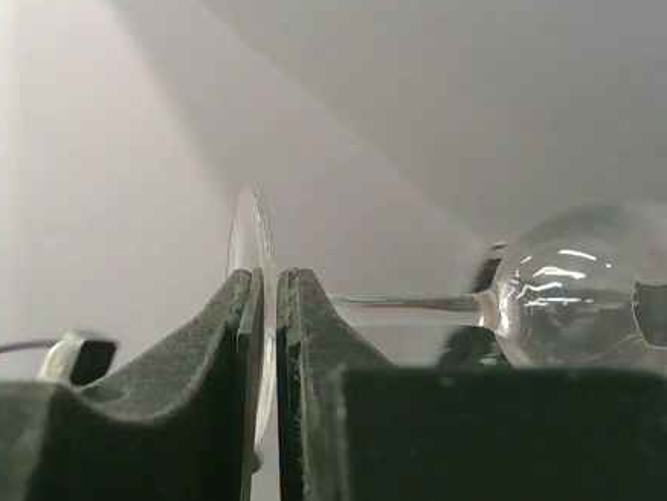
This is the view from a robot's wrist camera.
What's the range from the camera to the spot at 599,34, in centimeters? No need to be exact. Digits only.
59
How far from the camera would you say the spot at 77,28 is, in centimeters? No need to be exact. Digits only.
78
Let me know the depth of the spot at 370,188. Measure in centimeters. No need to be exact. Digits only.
98
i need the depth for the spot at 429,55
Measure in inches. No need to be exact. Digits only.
29
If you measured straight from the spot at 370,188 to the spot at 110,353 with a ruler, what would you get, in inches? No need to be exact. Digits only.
23
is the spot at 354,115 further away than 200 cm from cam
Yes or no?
no
